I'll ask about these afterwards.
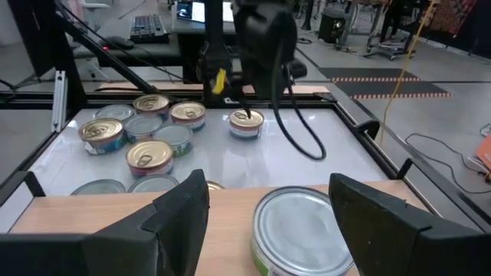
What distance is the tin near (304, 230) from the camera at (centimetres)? Around 18.9 cm
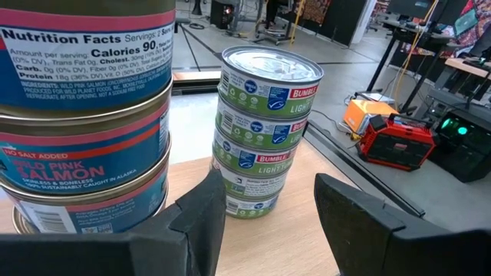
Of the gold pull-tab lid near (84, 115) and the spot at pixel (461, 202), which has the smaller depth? The gold pull-tab lid near (84, 115)
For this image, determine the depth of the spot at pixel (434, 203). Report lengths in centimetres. Around 189.8 cm
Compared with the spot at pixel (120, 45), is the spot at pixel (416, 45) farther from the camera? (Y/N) Y
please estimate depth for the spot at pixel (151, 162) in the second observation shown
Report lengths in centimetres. Around 12.8 cm
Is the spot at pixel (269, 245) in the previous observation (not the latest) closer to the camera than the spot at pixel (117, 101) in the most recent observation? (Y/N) N
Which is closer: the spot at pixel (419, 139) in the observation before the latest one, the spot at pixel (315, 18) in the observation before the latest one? The spot at pixel (419, 139) in the observation before the latest one
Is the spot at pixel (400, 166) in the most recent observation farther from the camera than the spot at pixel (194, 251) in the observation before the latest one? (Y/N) Y
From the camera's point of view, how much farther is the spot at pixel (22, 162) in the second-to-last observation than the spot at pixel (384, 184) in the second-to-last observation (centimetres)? Around 20.0 cm
